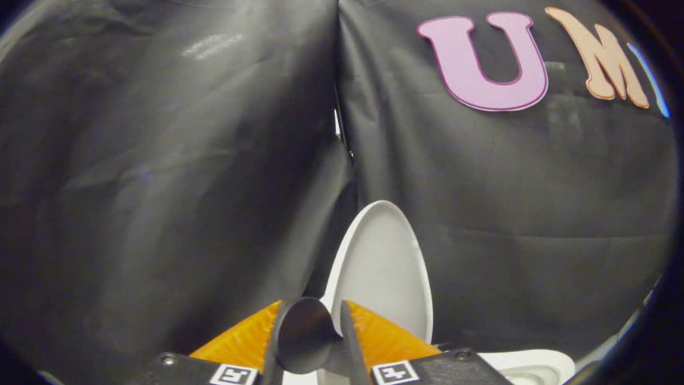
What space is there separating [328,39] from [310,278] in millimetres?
607

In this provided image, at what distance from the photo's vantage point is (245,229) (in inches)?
12.20

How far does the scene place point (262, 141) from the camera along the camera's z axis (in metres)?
0.343

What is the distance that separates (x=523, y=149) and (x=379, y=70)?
1.320ft

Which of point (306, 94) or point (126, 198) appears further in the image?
point (306, 94)

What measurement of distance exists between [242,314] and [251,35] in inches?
20.99

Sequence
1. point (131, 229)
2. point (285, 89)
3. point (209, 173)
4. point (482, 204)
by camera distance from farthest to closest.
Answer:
point (482, 204)
point (285, 89)
point (209, 173)
point (131, 229)

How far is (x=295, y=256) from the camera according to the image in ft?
1.201

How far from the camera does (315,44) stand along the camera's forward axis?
45.7cm

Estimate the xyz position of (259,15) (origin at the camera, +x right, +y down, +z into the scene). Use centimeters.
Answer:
(-16.2, -43.2, 36.6)

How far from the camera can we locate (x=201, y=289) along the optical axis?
243 millimetres

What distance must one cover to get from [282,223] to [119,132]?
285mm

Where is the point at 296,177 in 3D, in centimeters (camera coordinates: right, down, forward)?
(-7.4, -2.9, 39.7)

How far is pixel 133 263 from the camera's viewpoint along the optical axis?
18.8cm

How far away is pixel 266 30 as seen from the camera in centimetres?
36.9

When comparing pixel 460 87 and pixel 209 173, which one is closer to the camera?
pixel 209 173

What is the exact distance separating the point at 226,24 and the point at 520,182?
68.4 cm

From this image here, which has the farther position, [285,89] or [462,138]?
[462,138]

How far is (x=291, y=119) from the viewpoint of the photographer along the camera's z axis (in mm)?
396

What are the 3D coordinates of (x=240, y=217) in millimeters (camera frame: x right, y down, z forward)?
(-133, 39, 306)

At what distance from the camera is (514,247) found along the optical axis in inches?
16.53

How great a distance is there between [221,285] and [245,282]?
37 millimetres

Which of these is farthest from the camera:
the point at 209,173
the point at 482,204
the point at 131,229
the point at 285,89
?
the point at 482,204
